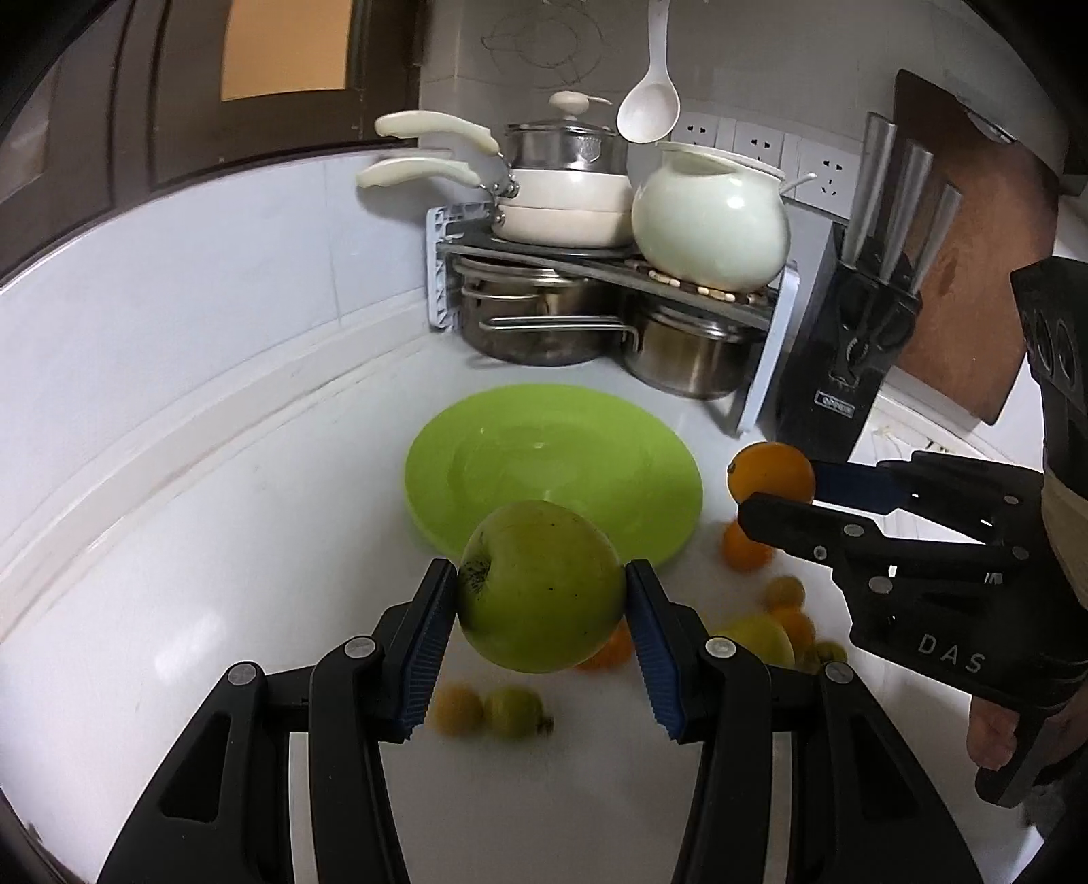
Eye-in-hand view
**Question:** Find the true width of the green apple at (542, 587). Give it in millimeters. Tell me briefly.
**Answer:** The green apple at (542, 587) has a width of 45 millimeters.

**Question:** Check which of the green plate and the green apple at (542, 587) is farther from the camera. Answer in a sentence.
**Answer:** Of the green plate and the green apple at (542, 587), the one sitting further away is the green plate.

**Question:** What's the range from the camera to the pot rack in millimeters? Answer in a sentence.
**Answer:** From where the picture was taken, the pot rack is about 447 millimeters away.

